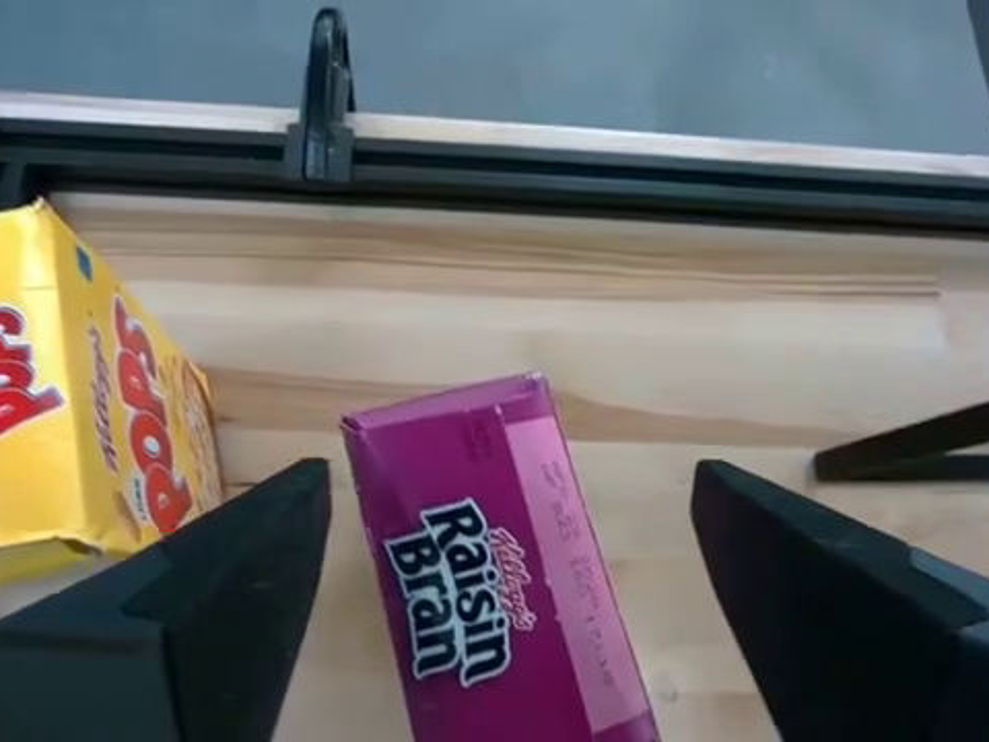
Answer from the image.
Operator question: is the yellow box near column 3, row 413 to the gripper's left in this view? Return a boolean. True
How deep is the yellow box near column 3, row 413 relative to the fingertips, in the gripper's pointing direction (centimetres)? ~1.2 cm.
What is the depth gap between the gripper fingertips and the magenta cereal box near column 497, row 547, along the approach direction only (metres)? ~0.006 m.
